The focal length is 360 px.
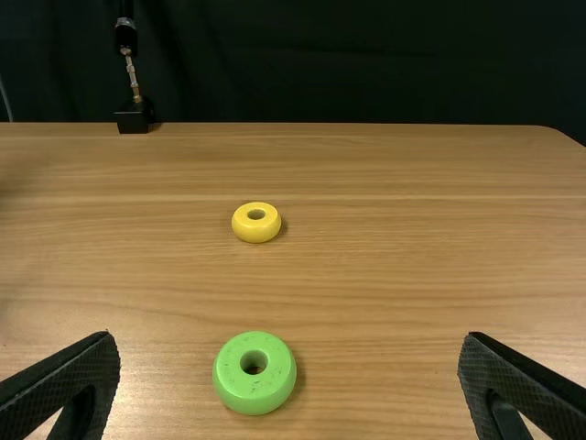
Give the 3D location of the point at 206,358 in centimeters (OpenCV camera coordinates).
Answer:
(-5.7, 9.7, 25.0)

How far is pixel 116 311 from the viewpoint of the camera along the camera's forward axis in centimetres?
28.2

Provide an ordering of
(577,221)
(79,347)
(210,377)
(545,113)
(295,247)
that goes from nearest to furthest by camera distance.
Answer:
(79,347) → (210,377) → (295,247) → (577,221) → (545,113)

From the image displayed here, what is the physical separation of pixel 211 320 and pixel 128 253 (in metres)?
0.12

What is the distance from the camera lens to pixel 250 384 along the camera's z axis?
0.21 m

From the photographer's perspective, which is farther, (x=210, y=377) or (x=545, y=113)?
(x=545, y=113)

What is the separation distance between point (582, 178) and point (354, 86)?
1.241 feet

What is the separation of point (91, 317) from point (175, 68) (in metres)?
0.52

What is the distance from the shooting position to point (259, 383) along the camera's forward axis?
21.4 centimetres

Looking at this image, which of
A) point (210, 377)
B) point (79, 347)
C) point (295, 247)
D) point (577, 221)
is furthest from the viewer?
point (577, 221)

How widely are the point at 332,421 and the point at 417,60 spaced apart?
0.61 m

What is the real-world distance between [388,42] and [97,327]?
608 millimetres

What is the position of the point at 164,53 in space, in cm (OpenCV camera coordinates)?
(-22.2, -30.4, 63.9)

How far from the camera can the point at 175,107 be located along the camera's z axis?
0.69m

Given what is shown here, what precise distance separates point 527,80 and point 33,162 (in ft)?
2.66

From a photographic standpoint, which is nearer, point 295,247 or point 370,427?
point 370,427

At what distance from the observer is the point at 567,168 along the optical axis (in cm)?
48.5

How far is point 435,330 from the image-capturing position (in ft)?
0.89

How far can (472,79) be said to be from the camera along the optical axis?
63.4 centimetres

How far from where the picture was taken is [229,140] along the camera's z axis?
0.54 meters

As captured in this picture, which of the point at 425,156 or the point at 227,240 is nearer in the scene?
the point at 227,240

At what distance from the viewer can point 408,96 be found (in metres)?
0.66

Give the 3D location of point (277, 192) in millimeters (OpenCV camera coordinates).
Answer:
(-11, -34, 425)
